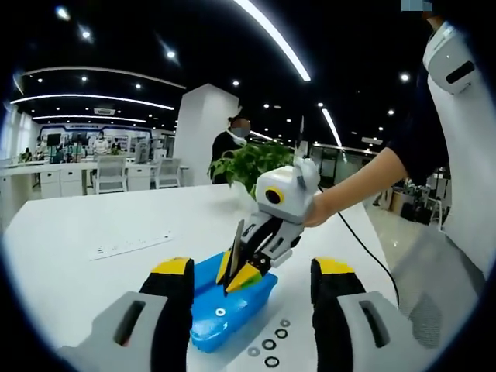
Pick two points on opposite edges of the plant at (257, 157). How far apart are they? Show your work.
True span ≈ 28.7 cm
Edges: (229, 183), (275, 142)
Span in the image = √((275 - 229)² + (183 - 142)²) = 62 px
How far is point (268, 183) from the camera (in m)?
0.202
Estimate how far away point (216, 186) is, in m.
1.267
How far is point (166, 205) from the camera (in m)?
0.642
